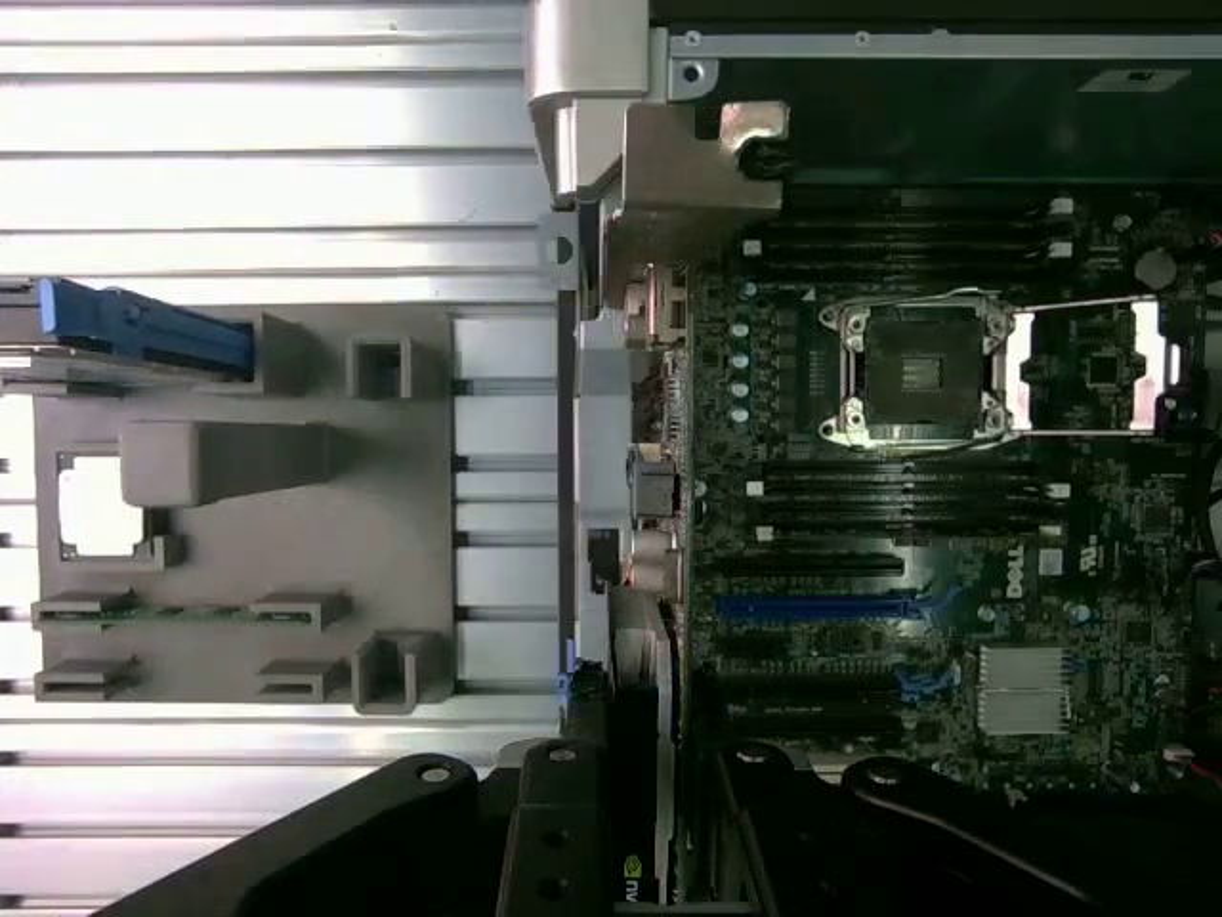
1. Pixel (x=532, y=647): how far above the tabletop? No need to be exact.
approximately 0 inches
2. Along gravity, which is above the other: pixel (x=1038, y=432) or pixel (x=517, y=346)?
pixel (x=1038, y=432)
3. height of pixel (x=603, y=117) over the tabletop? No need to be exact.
approximately 6 inches
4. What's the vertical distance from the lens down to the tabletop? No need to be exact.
approximately 15 inches
